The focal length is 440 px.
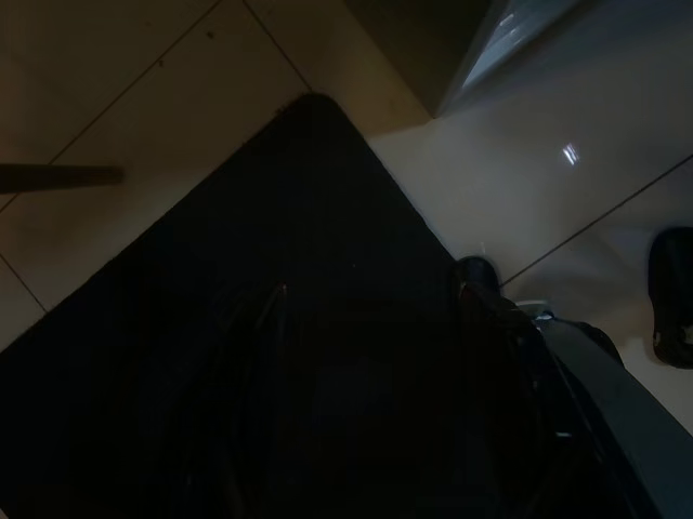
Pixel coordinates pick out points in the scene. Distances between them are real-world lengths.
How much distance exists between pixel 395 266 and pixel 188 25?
466 mm

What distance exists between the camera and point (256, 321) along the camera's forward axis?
84 millimetres

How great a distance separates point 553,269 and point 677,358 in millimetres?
205

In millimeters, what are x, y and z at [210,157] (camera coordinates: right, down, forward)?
(-206, -158, 655)

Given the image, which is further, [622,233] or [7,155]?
[7,155]

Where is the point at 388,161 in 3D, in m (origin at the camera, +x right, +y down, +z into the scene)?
(0.059, -0.142, 0.615)

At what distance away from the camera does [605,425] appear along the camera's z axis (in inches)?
2.76

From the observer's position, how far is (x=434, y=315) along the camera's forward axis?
647mm

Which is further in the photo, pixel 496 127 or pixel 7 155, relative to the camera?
pixel 7 155

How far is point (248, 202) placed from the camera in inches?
25.82

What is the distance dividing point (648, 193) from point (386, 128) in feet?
1.191

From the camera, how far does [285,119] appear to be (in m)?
0.625

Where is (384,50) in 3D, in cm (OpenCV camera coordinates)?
(5.0, -27.6, 56.3)

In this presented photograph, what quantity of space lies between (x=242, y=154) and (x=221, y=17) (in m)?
0.195

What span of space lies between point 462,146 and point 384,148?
10.8 centimetres

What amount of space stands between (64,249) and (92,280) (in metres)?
0.072

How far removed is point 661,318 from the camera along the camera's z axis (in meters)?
0.595

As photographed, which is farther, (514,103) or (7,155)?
(7,155)

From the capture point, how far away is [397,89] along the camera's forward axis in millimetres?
594

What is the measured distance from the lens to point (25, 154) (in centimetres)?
72.7

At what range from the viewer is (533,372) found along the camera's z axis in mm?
74
